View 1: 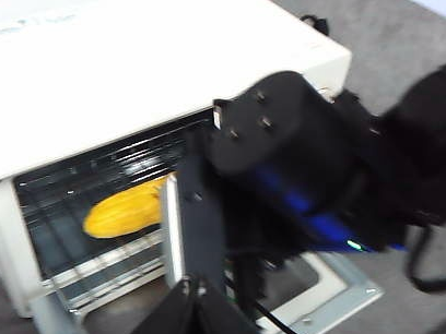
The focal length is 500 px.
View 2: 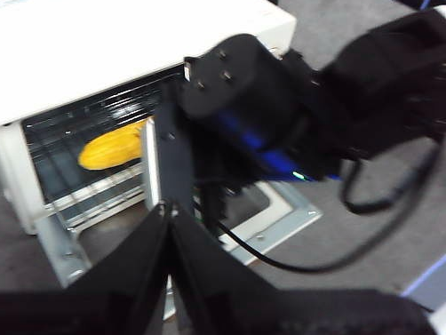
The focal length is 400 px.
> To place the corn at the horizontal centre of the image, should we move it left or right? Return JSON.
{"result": "right"}
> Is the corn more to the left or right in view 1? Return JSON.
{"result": "left"}
